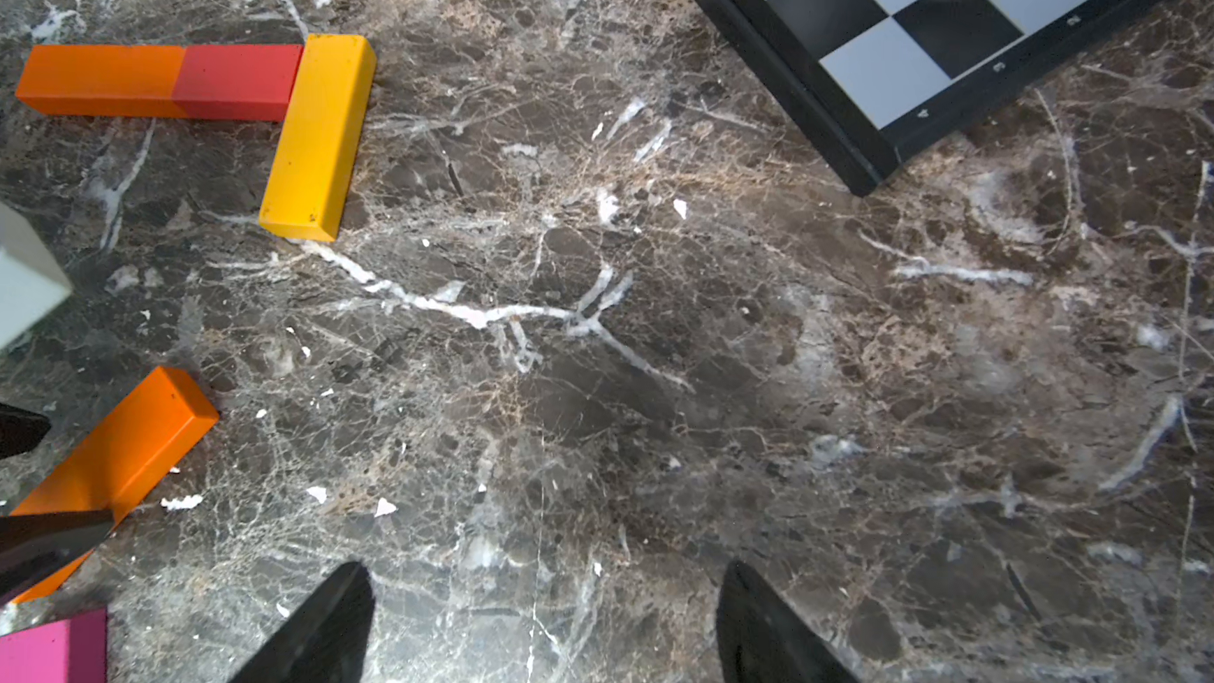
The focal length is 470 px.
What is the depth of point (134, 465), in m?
0.182
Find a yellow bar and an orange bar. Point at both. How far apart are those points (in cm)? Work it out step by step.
Yellow bar: at (318, 138), depth ~ 20.8 cm
Orange bar: at (100, 79), depth ~ 23.0 cm
Difference across the image ~ 12.3 cm
Depth difference = 23.0 - 20.8 = 2.2 cm
Total distance = sqrt(difference across the image**2 + depth difference**2) = sqrt(12.3**2 + 2.2**2) = 12.5 cm
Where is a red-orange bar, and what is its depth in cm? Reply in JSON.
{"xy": [238, 84], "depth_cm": 22.0}
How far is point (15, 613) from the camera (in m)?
0.189
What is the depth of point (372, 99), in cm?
22.8
